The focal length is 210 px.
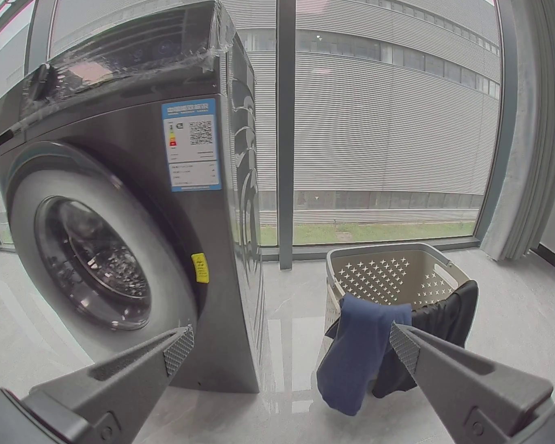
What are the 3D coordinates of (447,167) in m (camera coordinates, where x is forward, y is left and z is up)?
(1.041, -1.036, 0.337)

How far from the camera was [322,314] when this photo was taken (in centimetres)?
79.9

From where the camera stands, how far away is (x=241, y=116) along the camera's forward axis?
0.329 metres

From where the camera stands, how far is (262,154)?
0.962 meters

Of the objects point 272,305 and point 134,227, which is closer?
point 134,227

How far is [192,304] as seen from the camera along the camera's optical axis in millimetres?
288

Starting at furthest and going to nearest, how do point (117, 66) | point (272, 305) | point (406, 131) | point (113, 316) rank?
point (406, 131) → point (272, 305) → point (113, 316) → point (117, 66)

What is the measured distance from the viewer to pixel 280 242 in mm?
1021

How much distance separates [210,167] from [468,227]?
1.797m

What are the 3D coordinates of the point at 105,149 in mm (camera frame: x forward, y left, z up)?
(230, 232, 97)

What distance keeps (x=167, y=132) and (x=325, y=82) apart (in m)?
0.918

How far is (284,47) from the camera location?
0.675 meters

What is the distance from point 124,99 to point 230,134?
144mm

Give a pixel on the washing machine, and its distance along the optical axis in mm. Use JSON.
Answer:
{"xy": [143, 236], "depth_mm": 246}

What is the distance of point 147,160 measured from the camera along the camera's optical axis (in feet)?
0.787

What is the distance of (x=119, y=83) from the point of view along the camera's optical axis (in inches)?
7.54

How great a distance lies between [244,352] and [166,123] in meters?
0.438

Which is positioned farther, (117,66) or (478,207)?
(478,207)
